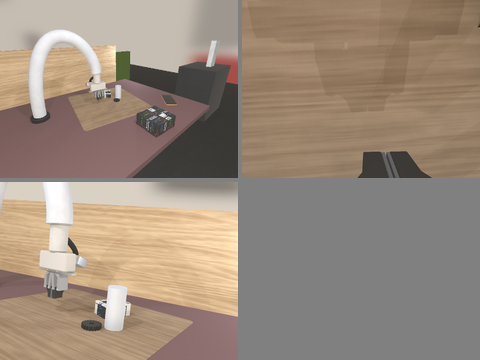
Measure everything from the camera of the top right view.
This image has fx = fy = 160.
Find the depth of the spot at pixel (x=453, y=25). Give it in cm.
That's 10.5 centimeters.
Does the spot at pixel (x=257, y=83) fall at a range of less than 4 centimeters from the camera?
No
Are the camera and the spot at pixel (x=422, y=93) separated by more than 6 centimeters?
Yes
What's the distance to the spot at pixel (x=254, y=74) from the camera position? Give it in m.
Its depth is about 0.099 meters.
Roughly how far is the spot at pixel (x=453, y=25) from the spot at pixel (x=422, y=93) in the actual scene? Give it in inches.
About 1.9 inches, straight-line.
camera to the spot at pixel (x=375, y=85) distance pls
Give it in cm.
Somewhere near 11.3 centimeters.
